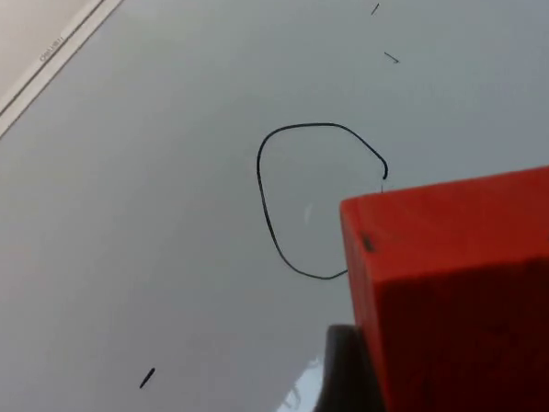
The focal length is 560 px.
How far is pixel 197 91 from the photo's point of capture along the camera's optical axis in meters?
0.394

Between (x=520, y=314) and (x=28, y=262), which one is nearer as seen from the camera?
(x=520, y=314)

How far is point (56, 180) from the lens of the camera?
1.214 ft

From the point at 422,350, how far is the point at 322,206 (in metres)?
0.295

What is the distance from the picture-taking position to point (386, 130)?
0.400 meters

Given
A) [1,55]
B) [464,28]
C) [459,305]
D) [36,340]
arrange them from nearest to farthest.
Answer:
[459,305]
[36,340]
[1,55]
[464,28]

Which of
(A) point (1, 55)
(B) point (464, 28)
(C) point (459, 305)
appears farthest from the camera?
(B) point (464, 28)

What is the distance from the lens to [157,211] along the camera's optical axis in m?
0.370

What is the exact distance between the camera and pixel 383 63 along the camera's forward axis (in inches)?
16.22

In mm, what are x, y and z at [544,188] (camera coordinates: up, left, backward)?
(3, -51, -108)

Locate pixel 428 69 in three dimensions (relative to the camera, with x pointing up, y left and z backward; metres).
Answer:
(0.100, -0.113, -0.415)

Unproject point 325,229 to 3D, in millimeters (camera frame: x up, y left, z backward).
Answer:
(-16, -34, -378)

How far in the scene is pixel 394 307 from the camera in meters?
0.086

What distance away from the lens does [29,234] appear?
360 millimetres

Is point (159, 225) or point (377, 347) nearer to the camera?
point (377, 347)

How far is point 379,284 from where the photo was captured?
0.281ft

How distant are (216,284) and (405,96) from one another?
0.626ft

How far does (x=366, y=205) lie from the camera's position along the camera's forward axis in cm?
11.0

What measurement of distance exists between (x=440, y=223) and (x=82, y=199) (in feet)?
1.019

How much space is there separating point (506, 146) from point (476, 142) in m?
0.022

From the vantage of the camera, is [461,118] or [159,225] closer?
[159,225]

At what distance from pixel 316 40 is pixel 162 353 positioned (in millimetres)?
243
